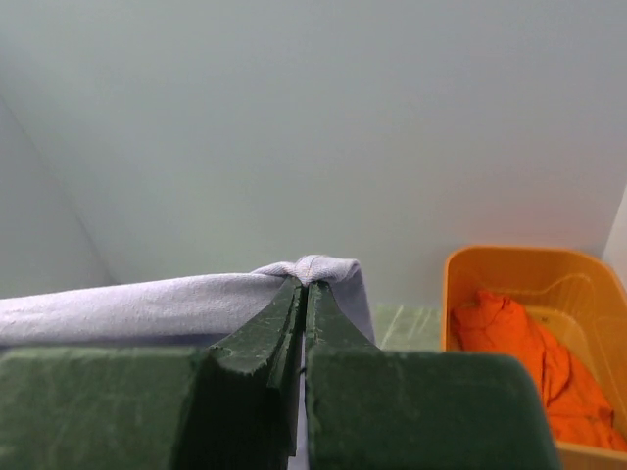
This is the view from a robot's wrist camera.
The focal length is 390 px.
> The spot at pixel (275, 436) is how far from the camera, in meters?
~0.065 m
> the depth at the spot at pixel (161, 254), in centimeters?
~98.4 cm
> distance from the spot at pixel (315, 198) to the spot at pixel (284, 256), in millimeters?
~180 mm
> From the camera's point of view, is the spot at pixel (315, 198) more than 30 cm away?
Yes
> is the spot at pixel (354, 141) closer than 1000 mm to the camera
Yes
